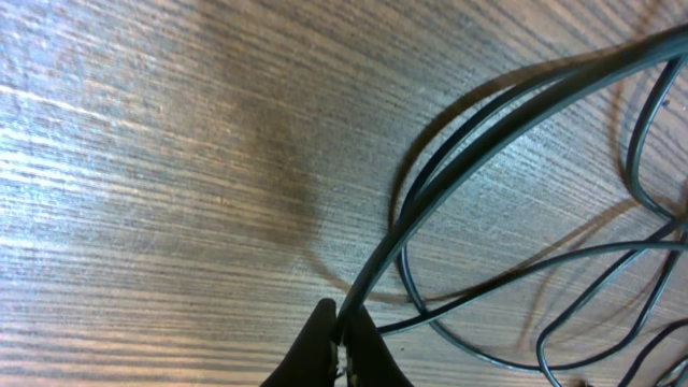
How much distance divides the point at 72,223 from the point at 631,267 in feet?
0.749

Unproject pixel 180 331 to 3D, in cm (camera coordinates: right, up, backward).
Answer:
(-5.1, -4.3, -10.8)

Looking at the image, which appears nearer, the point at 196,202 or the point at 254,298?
the point at 196,202

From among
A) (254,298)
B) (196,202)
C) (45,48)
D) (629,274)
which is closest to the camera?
(45,48)

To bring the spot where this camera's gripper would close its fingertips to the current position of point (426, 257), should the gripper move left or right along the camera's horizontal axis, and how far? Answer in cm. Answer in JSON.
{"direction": "right", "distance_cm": 3.0}

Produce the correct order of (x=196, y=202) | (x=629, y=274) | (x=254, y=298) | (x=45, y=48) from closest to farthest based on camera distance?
(x=45, y=48) < (x=196, y=202) < (x=254, y=298) < (x=629, y=274)

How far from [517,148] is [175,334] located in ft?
0.400

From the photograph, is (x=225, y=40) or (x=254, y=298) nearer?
(x=225, y=40)

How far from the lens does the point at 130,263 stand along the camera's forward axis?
9.1 centimetres

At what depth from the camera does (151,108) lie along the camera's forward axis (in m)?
0.073

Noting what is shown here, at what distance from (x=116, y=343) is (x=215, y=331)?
0.028 metres

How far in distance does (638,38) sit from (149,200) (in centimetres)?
14.2

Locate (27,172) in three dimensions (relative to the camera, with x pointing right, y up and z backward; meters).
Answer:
(-0.067, 0.005, -0.073)

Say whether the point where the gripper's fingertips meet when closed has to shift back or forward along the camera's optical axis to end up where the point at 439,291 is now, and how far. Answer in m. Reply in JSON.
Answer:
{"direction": "forward", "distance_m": 0.041}

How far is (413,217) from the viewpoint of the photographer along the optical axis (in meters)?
0.098

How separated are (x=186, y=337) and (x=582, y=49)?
14.6 cm

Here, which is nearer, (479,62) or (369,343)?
(369,343)

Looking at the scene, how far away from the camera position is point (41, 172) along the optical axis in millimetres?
74

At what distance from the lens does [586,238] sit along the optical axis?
0.147 meters

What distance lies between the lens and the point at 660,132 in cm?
12.5

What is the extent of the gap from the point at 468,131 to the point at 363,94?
34mm

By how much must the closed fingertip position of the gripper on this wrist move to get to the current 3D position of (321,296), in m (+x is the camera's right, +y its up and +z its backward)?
(-0.007, -0.001, -0.023)

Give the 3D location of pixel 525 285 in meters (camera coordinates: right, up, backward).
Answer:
(0.079, -0.040, -0.151)

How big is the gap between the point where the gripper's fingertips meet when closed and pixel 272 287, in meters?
0.026

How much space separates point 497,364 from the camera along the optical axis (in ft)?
0.598

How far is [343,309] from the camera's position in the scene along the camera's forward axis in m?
0.084

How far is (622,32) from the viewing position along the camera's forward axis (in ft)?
0.323
